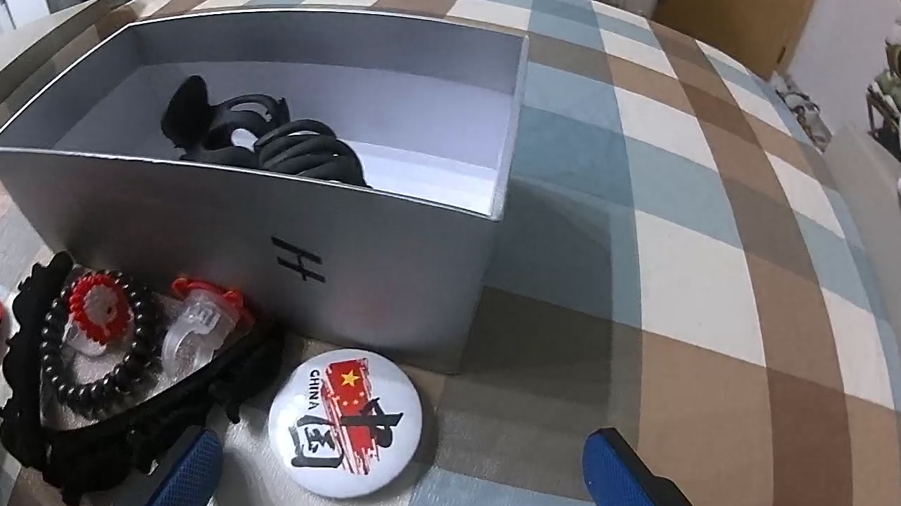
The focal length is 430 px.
(1) In terms of width, is the white round badge smaller than 9 centimetres? Yes or no?
Solution: Yes.
(2) In the picture, does the path from the box located at (x=383, y=265) to the white round badge go down or up?
Solution: down
